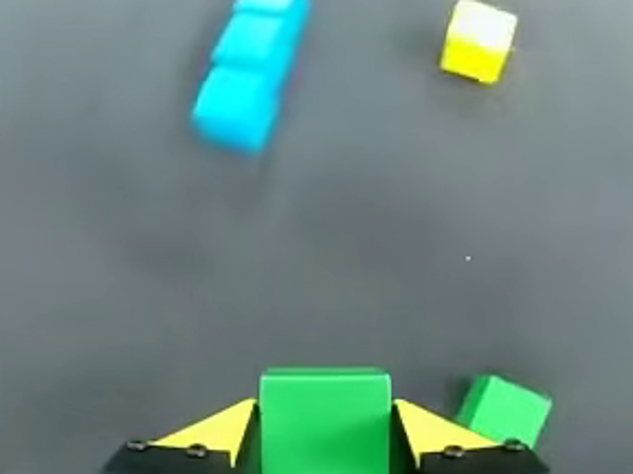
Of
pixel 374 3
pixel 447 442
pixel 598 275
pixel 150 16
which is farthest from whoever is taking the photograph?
pixel 150 16

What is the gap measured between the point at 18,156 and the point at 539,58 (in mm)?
338

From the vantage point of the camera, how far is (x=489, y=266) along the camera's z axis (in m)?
0.210

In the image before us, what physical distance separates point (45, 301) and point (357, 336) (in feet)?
0.585

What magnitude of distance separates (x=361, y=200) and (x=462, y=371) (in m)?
0.096

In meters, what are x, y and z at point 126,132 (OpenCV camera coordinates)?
(-0.114, -0.062, 0.255)

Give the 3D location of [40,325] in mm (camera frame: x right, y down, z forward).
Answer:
(-160, 52, 231)

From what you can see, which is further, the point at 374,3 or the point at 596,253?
the point at 374,3

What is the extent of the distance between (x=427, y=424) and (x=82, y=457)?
0.684 feet

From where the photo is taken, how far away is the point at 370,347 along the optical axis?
20.8 centimetres

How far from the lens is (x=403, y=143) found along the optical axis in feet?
0.760

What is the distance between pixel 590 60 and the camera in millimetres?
232

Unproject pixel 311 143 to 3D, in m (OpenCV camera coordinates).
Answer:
(-0.003, -0.049, 0.238)

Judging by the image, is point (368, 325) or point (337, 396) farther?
point (368, 325)

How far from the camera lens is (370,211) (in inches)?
8.84

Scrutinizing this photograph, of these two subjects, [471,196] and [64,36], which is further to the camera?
[64,36]

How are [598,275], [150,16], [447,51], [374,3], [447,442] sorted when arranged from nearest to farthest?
[447,442], [598,275], [447,51], [374,3], [150,16]

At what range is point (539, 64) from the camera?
23.5 centimetres

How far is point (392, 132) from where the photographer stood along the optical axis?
0.234 meters

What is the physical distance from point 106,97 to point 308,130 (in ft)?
0.447

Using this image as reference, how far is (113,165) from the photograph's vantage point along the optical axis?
25.0cm

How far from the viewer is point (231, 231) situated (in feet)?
0.758

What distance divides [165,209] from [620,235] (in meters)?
0.242
